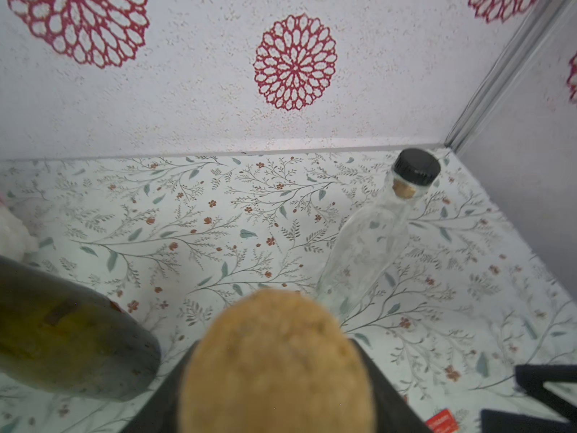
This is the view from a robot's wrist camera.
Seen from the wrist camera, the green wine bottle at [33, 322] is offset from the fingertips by 16.0 centimetres left.
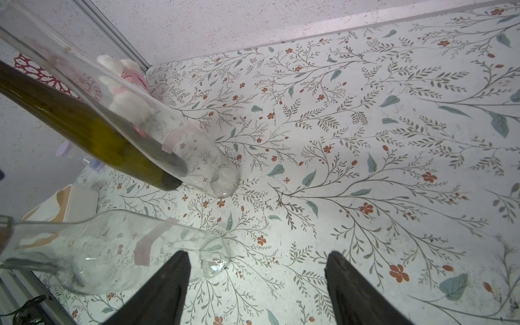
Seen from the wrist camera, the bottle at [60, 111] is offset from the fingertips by 26.6 centimetres left.
